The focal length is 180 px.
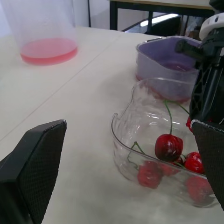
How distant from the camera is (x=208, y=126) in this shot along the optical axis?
0.085 meters

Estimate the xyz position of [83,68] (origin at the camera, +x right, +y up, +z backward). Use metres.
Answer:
(-0.074, 0.111, -0.472)

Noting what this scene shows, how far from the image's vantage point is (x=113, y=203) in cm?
20.9

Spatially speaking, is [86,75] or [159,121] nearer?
[159,121]

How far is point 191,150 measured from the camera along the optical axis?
0.266 metres

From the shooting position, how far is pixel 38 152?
0.216 ft

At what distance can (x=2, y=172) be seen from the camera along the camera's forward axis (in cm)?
5.7

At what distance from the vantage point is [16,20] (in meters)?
0.434

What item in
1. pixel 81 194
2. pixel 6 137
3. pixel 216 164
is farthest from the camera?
pixel 6 137

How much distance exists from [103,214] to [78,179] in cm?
5.3

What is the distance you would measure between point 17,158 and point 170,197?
203 millimetres

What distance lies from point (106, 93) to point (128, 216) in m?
0.237

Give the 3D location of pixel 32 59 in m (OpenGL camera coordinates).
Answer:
(-0.211, 0.139, -0.484)

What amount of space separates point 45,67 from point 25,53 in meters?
0.070

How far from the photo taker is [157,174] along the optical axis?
0.212 metres

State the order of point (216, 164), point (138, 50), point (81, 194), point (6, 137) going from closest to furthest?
point (216, 164) → point (81, 194) → point (6, 137) → point (138, 50)

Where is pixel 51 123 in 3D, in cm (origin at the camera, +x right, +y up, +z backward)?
(-2.9, -0.6, -8.8)

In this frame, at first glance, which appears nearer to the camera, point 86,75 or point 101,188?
point 101,188

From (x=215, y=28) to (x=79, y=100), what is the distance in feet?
0.832

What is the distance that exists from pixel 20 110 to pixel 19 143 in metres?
0.304

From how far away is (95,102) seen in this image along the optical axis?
1.167 ft

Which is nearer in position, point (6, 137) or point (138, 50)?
point (6, 137)

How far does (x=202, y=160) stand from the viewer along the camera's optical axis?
0.089 metres
